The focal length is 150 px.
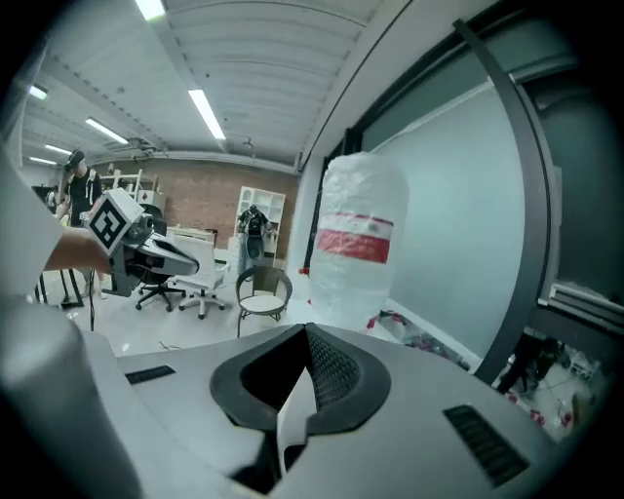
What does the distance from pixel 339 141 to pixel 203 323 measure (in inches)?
119.42

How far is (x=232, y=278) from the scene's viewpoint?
8.828 feet

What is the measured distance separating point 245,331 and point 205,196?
3431 mm

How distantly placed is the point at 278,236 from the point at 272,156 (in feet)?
6.743

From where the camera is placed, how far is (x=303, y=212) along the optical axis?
8.612 feet

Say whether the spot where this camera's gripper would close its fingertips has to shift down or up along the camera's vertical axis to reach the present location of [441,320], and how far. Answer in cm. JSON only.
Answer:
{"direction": "down", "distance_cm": 27.2}

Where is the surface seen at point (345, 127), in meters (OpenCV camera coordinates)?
(0.463, -1.652, 1.615)

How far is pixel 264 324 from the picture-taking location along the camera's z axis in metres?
1.593

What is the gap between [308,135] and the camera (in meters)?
2.278

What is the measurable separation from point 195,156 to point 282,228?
2.843 meters

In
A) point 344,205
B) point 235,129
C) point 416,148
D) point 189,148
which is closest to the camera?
point 344,205

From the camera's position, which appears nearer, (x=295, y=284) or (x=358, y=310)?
(x=358, y=310)

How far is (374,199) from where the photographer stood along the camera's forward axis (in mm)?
313

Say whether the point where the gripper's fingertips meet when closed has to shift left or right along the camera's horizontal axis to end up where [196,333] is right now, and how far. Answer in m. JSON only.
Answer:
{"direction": "left", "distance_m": 1.123}

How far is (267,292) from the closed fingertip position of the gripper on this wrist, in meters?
1.564

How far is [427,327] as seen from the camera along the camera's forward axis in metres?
0.567

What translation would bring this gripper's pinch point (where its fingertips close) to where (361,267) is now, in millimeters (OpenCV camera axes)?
(124, -12, 226)

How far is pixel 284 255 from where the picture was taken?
149.94 inches

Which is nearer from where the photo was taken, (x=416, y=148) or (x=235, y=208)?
(x=416, y=148)

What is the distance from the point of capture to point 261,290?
153.1cm

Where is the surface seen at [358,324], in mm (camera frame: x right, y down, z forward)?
(128, 201, 367)

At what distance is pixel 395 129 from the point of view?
98.6 centimetres

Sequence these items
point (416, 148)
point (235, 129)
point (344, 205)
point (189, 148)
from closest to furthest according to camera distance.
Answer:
point (344, 205)
point (416, 148)
point (235, 129)
point (189, 148)

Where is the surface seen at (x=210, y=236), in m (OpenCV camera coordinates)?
(-2.374, -0.326, 3.073)

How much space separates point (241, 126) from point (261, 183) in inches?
56.90

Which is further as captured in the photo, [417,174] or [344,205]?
[417,174]

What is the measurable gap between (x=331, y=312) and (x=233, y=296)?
2149 millimetres
